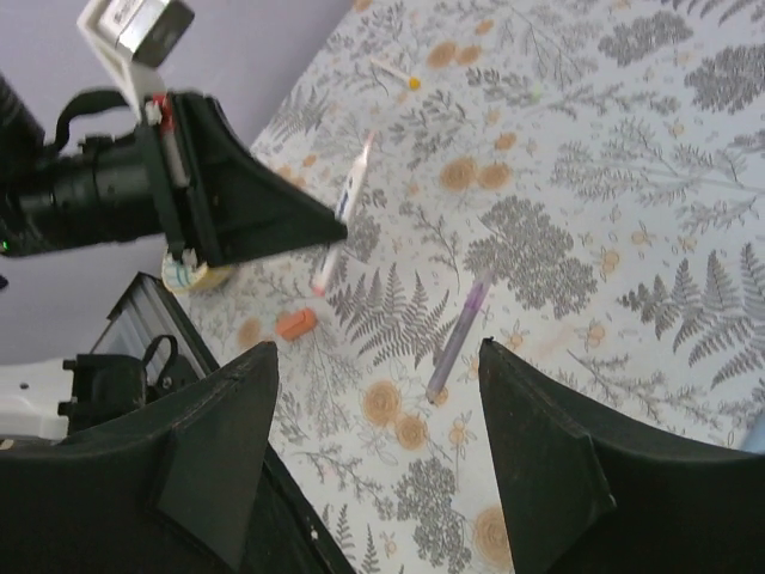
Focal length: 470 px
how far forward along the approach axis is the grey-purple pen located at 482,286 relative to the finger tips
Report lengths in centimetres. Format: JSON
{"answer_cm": 18.8}
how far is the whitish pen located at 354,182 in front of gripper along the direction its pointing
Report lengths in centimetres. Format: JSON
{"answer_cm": 17.9}
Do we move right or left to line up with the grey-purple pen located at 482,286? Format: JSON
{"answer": "right"}
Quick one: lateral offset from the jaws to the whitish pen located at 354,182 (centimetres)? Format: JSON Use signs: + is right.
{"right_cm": -1.9}
